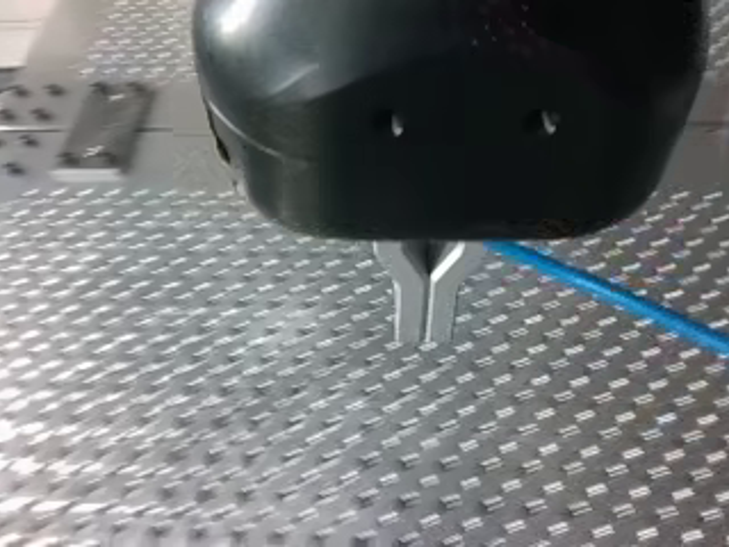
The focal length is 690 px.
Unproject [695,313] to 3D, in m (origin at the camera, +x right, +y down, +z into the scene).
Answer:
(0.187, 0.023, 0.389)

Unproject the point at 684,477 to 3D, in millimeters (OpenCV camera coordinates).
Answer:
(155, 99, 331)

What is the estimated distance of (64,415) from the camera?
383 millimetres

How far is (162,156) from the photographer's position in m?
0.509

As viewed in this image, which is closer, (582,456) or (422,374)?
(582,456)

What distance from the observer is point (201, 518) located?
340 mm

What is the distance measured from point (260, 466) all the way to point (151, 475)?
0.187 ft

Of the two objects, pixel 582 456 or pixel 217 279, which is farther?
pixel 217 279

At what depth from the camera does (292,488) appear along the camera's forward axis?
344 mm

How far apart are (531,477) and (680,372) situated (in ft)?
0.334

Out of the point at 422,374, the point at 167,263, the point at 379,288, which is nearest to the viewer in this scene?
the point at 422,374

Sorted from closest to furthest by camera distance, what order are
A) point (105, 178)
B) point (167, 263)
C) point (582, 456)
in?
point (582, 456) < point (167, 263) < point (105, 178)

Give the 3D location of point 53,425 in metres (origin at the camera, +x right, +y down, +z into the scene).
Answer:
(-0.170, 0.083, 0.380)

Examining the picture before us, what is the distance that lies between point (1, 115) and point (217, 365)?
308 millimetres

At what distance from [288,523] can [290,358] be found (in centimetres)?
9.3

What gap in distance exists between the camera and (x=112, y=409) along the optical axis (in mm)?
383

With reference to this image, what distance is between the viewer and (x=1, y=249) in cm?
46.4

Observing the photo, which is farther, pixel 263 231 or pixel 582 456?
pixel 263 231

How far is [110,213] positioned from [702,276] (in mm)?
381

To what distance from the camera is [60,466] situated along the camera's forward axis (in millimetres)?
365

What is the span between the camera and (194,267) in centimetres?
44.1

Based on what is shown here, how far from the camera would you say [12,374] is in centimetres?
40.3

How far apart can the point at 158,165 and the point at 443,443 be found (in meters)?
0.293
